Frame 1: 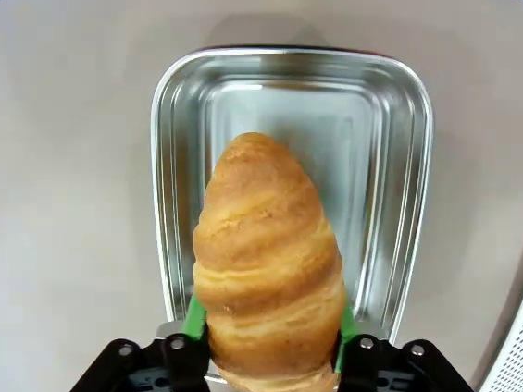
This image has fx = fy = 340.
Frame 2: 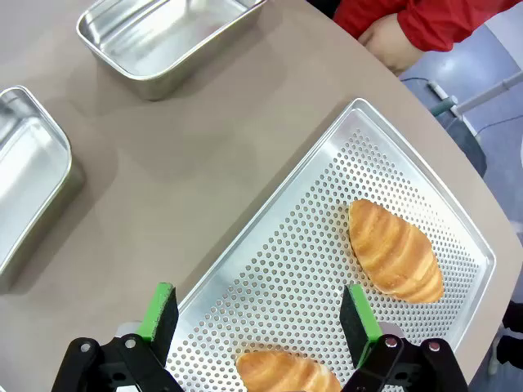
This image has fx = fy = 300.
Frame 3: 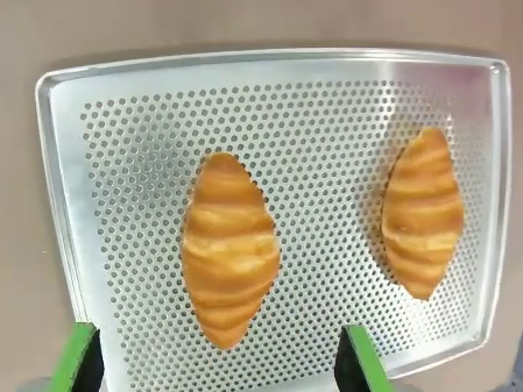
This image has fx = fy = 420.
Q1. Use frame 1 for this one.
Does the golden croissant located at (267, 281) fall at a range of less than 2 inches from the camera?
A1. No.

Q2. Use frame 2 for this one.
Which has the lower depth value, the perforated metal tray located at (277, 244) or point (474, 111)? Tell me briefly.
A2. The perforated metal tray located at (277, 244).

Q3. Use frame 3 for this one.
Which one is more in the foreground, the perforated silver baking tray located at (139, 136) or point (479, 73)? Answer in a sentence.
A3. The perforated silver baking tray located at (139, 136) sits closer.

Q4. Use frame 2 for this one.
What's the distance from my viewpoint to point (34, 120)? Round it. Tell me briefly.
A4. 9 inches, roughly.

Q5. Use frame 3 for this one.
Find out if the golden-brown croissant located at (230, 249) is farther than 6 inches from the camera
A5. Yes.

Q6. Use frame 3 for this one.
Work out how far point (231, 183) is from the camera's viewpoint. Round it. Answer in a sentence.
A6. Its depth is about 11 inches.

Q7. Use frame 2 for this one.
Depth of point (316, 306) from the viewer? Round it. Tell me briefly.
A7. 11 inches.

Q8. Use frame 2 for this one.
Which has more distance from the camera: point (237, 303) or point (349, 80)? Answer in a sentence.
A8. Point (349, 80), it's more distant.

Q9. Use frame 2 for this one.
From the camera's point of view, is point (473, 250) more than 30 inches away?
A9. No.

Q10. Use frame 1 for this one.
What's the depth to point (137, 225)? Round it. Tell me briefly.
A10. Roughly 9 inches from the viewpoint.

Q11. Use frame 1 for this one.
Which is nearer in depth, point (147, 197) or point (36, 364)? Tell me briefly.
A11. Point (147, 197), by the look of it.

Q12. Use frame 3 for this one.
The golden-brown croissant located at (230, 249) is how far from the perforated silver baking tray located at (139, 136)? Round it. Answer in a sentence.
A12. It comes to 4 inches.

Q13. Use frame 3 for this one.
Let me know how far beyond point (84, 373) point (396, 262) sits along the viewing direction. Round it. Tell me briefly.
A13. 9 inches farther.

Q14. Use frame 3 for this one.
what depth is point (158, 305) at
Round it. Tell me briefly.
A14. About 12 inches.

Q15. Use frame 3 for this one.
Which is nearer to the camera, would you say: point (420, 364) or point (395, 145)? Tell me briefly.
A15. Should be point (395, 145).

